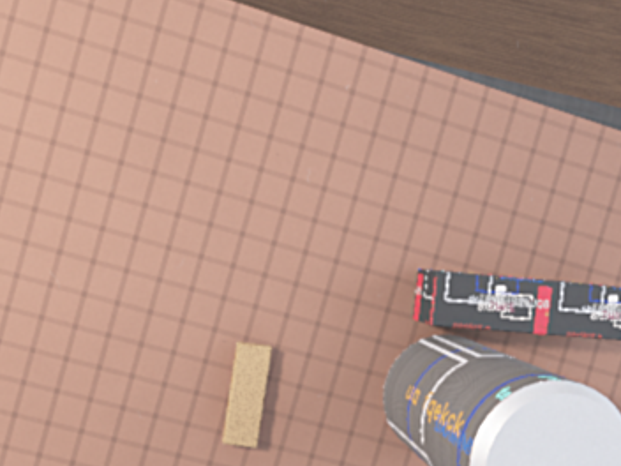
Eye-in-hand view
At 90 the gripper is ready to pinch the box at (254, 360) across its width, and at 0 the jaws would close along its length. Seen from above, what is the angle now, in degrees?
80

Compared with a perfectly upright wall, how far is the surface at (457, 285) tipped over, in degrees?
89

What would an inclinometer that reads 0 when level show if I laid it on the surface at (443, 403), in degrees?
90

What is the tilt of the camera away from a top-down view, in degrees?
11

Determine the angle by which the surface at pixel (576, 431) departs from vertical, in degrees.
90

